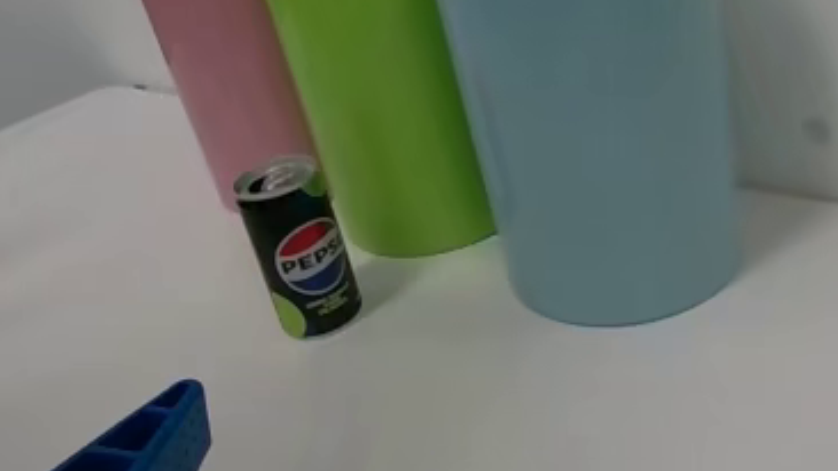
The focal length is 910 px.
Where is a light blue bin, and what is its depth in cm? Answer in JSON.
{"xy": [591, 67], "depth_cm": 44.6}
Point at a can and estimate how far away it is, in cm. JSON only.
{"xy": [291, 222], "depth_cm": 52.4}
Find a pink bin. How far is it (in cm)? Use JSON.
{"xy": [207, 10], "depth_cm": 65.3}
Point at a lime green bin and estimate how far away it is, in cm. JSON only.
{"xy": [356, 14], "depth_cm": 55.1}
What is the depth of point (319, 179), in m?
0.536
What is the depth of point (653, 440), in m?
0.429
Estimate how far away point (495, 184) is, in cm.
51.6
